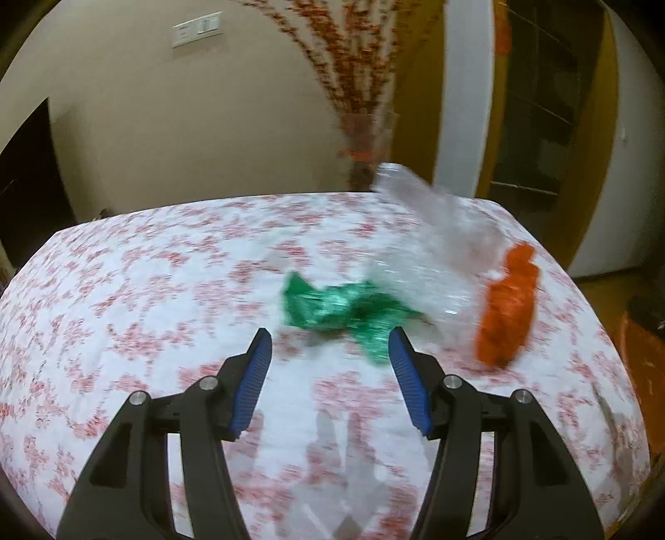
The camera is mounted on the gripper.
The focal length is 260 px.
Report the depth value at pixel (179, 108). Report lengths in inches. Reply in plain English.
It's roughly 22.9 inches from the lens.
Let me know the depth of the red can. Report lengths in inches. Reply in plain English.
No red can in view, so I can't say.
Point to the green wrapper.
(333, 303)
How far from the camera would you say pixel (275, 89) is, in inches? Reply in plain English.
About 23.4 inches from the camera.
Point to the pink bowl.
I don't see the pink bowl anywhere in the frame.
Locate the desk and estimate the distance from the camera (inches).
(125, 270), 10.6 inches
